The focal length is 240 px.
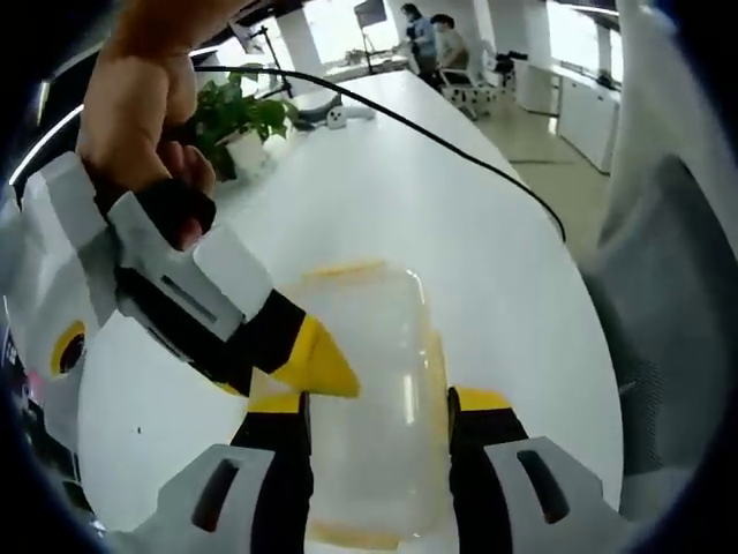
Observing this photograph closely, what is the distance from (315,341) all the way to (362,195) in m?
0.290

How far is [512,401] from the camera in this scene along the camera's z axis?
0.505 feet

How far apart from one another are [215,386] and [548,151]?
286.4 cm

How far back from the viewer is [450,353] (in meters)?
0.191

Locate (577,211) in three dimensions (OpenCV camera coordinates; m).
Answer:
(1.503, -0.499, 1.311)

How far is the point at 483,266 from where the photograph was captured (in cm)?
23.2

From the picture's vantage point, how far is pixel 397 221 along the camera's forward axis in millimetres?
296

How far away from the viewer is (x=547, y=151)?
70.16 inches

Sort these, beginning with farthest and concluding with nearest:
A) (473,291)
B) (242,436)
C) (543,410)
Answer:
(473,291), (543,410), (242,436)

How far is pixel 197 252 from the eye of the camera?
6.2cm

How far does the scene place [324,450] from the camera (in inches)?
6.34

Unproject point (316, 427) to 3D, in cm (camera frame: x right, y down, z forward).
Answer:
(-4.9, 12.4, 17.4)

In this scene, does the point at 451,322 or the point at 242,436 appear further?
the point at 451,322

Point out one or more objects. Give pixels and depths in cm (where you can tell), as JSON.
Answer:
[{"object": "white table", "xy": [461, 231], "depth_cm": 26.5}, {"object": "potted plant", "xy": [236, 115], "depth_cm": 36.4}, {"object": "black cable", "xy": [460, 152]}, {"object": "grey chair", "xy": [680, 289]}, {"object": "clear plastic food container", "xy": [369, 335]}, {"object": "yellow latch", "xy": [343, 270], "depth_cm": 26.5}]

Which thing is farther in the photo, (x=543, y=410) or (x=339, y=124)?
(x=339, y=124)

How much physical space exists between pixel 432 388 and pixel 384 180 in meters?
0.299

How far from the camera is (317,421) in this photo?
177mm

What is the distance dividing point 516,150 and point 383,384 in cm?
250.5
